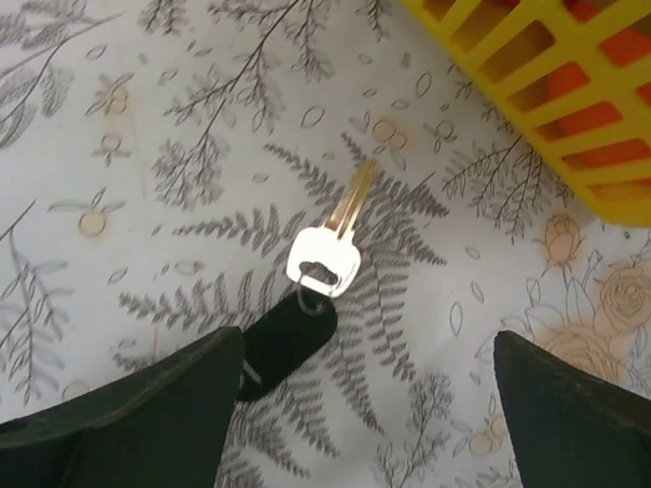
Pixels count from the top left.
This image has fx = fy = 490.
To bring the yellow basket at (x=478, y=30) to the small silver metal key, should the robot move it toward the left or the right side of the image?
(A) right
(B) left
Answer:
B
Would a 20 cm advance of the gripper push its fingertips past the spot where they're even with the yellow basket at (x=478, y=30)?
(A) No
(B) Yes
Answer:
B
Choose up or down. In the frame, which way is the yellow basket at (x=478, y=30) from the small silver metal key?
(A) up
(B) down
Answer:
A
